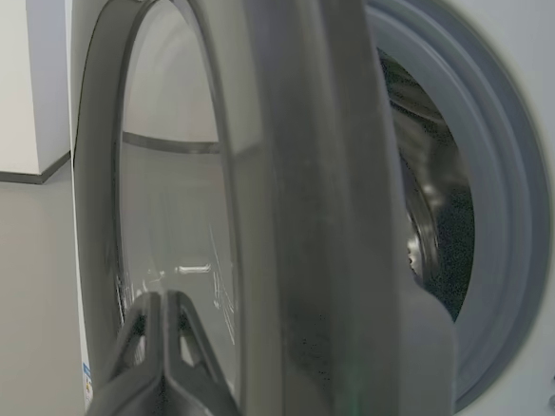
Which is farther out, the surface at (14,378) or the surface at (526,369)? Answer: For the surface at (14,378) versus the surface at (526,369), the deeper object is the surface at (14,378).
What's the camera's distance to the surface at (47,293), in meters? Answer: From where the picture was taken, the surface at (47,293) is about 0.922 meters away.
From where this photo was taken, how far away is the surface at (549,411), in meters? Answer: In camera coordinates, the surface at (549,411) has a depth of 0.249 meters.
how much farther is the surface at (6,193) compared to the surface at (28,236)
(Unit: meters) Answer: How much farther the surface at (6,193) is than the surface at (28,236) from the camera: 0.214 meters.
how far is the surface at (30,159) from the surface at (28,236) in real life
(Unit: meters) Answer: A straight line from the surface at (28,236) to the surface at (30,159) would be 0.354 meters long.
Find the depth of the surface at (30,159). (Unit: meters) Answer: Looking through the camera, the surface at (30,159) is about 1.355 meters away.
